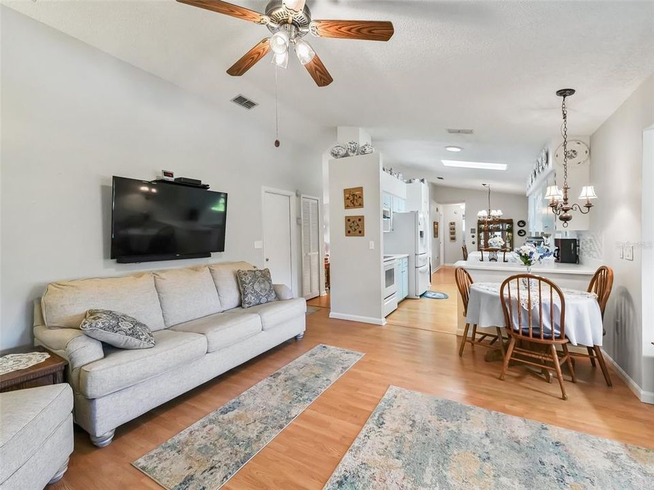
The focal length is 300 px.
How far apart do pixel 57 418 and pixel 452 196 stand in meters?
11.0

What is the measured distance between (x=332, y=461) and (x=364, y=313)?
2.71 metres

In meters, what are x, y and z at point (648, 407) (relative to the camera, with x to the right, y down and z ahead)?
(2.31, 1.17, 2.15)

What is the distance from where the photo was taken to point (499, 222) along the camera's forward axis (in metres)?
9.78

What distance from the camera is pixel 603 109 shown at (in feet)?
8.74

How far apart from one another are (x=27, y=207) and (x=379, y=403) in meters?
3.14

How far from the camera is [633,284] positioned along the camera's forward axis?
2.36m

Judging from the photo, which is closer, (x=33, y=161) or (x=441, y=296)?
(x=33, y=161)

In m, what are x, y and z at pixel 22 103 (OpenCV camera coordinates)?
(-2.36, -1.10, 2.33)

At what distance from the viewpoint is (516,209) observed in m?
9.66

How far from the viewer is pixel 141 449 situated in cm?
185

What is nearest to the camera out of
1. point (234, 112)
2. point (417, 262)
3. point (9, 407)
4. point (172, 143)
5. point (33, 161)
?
point (9, 407)

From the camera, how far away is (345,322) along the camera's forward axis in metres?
4.40

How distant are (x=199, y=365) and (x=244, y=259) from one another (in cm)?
206

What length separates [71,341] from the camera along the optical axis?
1.93m

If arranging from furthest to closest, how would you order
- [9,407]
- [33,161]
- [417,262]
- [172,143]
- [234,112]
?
[417,262] > [234,112] > [172,143] > [33,161] > [9,407]

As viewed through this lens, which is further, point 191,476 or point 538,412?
point 538,412

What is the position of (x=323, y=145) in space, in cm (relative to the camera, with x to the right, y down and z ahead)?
(-7, -189, 568)

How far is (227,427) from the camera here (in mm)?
2041

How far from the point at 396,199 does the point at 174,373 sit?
4.75 metres

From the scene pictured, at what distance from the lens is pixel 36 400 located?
1487 millimetres

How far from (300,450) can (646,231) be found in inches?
112

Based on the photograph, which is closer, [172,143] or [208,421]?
[208,421]
